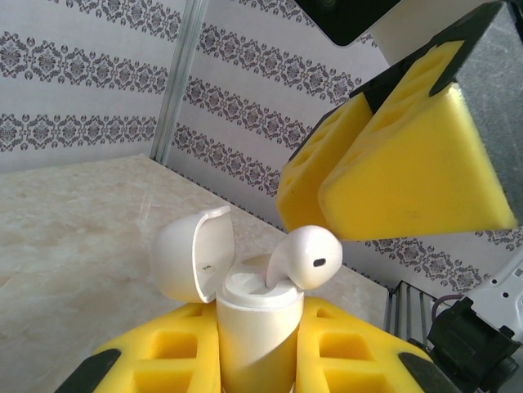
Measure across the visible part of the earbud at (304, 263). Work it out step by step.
Actual size ≈ 1.4 cm
Opposite edges: (304, 227), (304, 289)
Size in pixels = 289 − 227 = 62 px
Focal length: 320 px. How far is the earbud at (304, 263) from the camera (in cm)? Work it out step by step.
Depth = focal length × actual size / size in pixels = 320 × 1.4 / 62 = 7.2 cm
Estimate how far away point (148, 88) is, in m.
0.811
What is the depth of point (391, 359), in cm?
6.2
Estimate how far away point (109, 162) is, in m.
0.771
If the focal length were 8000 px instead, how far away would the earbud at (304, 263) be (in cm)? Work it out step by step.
Depth = focal length × actual size / size in pixels = 8000 × 1.4 / 62 = 180.6 cm
